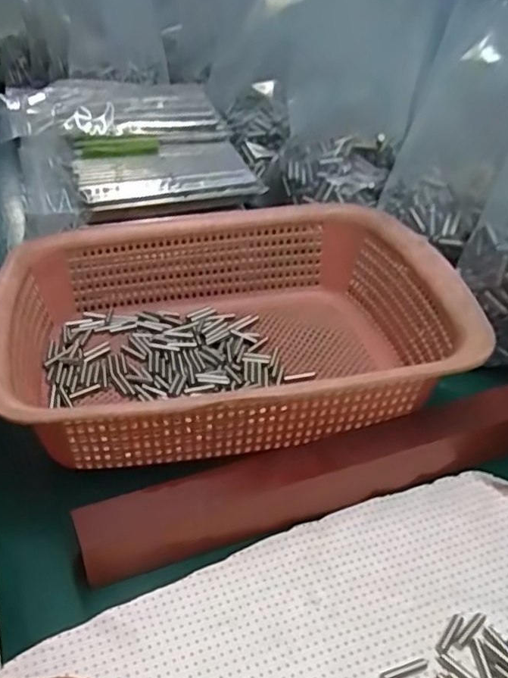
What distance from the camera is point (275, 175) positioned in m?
0.591

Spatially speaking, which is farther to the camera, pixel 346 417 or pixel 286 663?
pixel 346 417

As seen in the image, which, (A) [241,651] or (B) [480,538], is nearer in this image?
(A) [241,651]

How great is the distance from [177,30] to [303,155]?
287 millimetres

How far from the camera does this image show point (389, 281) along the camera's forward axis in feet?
1.523

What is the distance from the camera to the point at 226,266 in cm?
50.0

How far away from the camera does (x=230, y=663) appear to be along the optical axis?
26.7 centimetres

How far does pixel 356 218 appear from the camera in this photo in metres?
0.492

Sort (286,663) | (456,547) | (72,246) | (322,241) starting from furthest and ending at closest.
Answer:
(322,241), (72,246), (456,547), (286,663)

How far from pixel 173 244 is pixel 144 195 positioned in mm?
45

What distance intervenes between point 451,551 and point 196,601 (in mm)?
146

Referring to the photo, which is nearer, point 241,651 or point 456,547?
point 241,651

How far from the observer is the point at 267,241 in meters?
0.497

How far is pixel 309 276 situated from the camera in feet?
1.700

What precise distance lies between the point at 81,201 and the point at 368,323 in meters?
0.244

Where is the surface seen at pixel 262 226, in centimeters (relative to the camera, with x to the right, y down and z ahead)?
(0.2, -8.7, 49.0)

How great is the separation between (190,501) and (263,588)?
6.0 cm

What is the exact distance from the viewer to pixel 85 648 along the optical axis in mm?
262

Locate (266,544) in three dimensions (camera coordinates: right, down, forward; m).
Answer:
(0.006, 0.117, 0.325)

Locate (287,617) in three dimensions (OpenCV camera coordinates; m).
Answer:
(0.016, 0.142, 0.290)

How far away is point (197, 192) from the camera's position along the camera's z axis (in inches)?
19.20

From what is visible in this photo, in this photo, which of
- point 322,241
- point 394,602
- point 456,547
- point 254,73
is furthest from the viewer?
point 254,73

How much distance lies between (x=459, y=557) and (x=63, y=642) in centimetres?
21.7
